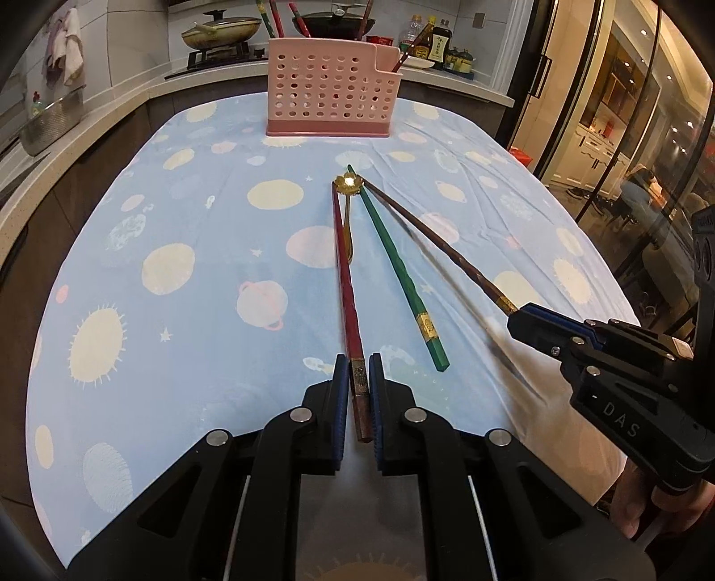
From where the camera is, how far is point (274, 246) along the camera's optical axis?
0.664ft

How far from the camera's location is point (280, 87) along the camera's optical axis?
0.913 feet

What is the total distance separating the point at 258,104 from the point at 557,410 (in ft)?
1.895

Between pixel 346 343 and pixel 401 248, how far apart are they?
0.316 ft

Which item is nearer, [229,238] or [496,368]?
[496,368]

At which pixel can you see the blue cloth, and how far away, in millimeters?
(178, 224), 204 millimeters

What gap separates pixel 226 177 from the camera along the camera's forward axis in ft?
0.827

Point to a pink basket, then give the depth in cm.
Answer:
[330,90], 29.2 cm

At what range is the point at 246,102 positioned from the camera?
38.2cm

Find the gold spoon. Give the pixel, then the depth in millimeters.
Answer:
(348,184), 247 millimeters

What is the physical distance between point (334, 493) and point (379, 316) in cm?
11.2

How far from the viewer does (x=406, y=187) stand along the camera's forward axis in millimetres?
279

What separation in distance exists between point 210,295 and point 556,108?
249.1cm

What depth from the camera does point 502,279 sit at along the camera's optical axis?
21.7cm

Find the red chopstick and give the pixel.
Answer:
(343,277)

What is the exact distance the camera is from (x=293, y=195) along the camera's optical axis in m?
0.244

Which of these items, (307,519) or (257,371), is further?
(257,371)

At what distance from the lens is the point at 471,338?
0.579ft

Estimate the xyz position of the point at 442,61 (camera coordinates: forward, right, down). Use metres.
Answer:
(0.854, 0.369, -1.000)

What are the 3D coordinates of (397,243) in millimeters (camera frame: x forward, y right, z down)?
(222, 32, -38)

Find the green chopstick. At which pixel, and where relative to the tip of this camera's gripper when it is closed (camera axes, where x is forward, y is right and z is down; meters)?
(397, 263), offset (0.075, 0.030, -0.055)

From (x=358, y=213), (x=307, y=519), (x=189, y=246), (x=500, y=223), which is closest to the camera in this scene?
(x=307, y=519)

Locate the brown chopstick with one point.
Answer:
(429, 228)
